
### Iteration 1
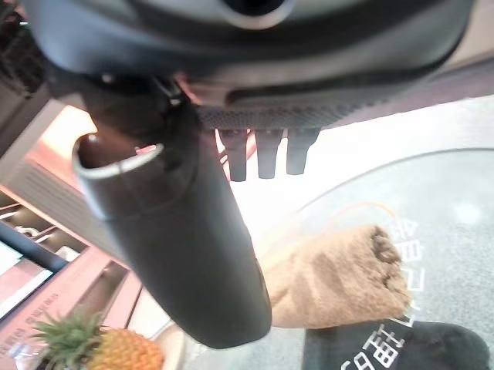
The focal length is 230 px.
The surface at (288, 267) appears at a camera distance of 25.9 cm.
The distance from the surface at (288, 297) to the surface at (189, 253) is 21.1 cm.
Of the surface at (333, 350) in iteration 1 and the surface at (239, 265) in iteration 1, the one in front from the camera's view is the surface at (239, 265) in iteration 1.

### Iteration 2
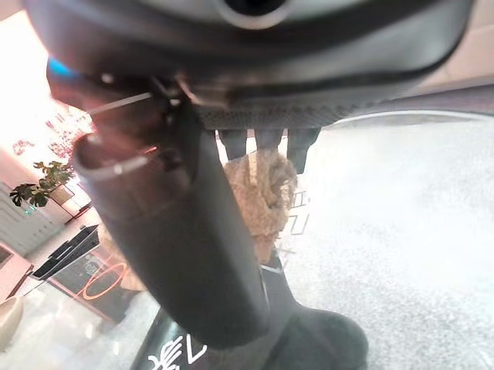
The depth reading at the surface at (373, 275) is 44.9 cm.
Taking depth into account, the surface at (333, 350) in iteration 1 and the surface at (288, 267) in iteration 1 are 8.6 cm apart.
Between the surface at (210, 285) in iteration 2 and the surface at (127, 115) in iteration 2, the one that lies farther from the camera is the surface at (210, 285) in iteration 2.

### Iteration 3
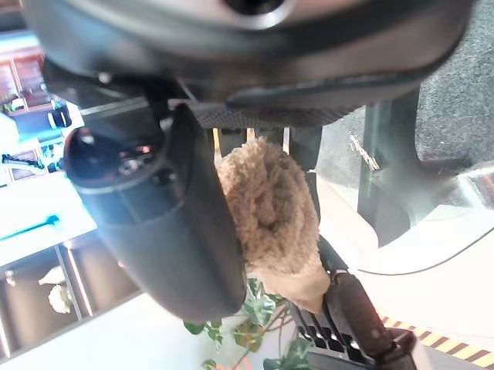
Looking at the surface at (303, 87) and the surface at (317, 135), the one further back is the surface at (317, 135).
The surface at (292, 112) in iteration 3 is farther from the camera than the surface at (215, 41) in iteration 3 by 2.7 cm.
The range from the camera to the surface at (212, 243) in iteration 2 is 6.8 cm.
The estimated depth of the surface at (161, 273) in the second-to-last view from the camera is 6.8 cm.
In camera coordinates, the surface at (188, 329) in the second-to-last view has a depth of 8.4 cm.
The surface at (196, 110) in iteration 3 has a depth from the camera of 7.0 cm.
